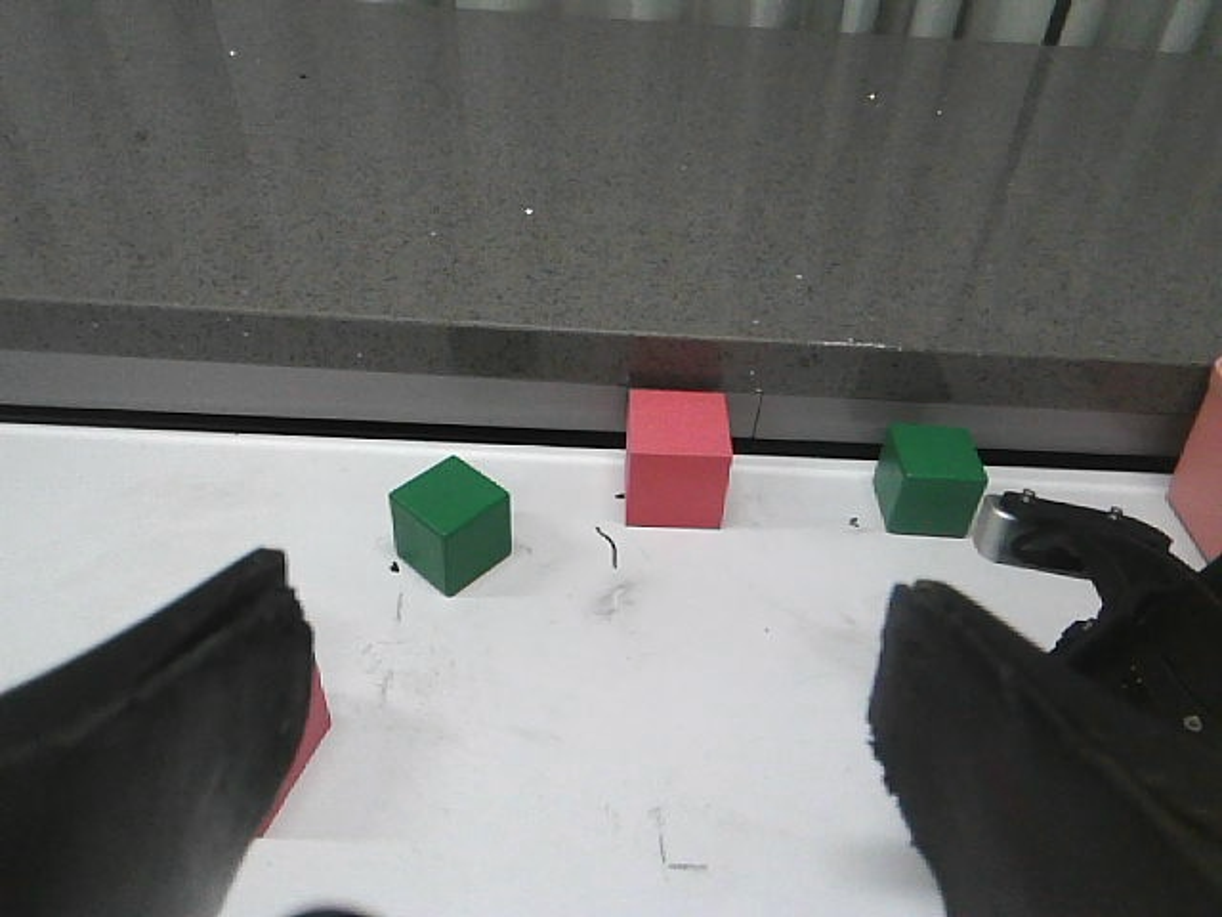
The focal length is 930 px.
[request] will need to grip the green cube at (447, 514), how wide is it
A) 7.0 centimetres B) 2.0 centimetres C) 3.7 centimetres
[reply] A
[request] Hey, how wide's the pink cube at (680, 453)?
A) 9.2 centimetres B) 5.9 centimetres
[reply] B
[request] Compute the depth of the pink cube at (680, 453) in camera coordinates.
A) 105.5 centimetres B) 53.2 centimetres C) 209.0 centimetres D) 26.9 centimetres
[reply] B
